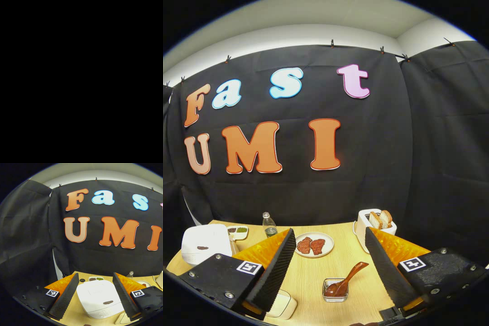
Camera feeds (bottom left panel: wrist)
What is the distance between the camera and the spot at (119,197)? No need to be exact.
~49 centimeters

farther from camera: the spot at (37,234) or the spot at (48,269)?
the spot at (48,269)

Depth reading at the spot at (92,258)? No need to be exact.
~76 centimeters

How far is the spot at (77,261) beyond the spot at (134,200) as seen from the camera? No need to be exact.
~43 centimeters

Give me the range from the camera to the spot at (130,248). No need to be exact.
~57 centimeters

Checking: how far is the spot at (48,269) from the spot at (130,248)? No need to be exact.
~105 centimeters

